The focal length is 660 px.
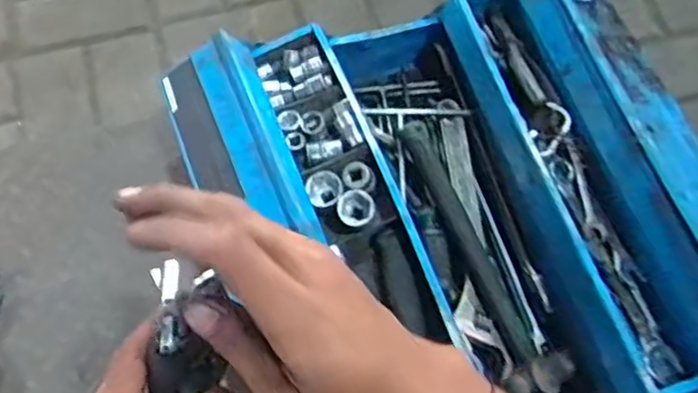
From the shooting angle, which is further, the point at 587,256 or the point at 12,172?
the point at 12,172

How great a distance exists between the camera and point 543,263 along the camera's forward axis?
0.80 m

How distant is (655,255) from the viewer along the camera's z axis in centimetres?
74.9

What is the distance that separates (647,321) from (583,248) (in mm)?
121

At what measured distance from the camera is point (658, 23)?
1092 millimetres

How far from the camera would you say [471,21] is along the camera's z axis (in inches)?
33.27

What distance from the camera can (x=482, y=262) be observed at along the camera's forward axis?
79.7cm

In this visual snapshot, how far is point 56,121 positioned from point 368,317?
2.487 feet

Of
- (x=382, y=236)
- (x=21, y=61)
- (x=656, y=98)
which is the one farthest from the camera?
(x=21, y=61)

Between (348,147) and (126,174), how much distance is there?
0.32 meters

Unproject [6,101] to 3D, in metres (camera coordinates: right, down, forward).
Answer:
(-0.494, -0.137, 0.907)

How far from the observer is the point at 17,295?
31.02 inches

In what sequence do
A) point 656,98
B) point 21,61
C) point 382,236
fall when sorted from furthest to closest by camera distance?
point 21,61, point 656,98, point 382,236

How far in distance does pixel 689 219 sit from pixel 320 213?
38.7 cm

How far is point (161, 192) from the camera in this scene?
28.4cm

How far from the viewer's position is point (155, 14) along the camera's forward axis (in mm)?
979

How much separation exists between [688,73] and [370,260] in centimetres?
69.9

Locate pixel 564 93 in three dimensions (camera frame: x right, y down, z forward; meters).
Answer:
(0.260, -0.126, 0.828)

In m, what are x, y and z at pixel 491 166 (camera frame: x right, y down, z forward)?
(0.180, -0.039, 0.858)

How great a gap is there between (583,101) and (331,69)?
304mm

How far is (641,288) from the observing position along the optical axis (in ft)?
2.54

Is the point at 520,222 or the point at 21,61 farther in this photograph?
the point at 21,61

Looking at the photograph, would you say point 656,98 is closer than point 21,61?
Yes
